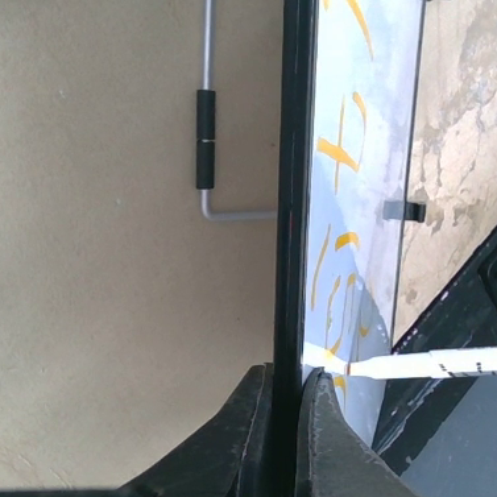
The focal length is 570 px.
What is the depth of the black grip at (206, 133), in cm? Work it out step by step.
Real span ≈ 5.4 cm
Edges: (206, 90), (206, 189)
Apparent span = 189 - 90 = 99 px
Depth = focal length · real span / apparent span = 570 · 5.4 / 99 = 31.1 cm
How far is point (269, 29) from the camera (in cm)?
32.3
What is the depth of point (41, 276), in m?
0.279
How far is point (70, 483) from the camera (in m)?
0.318
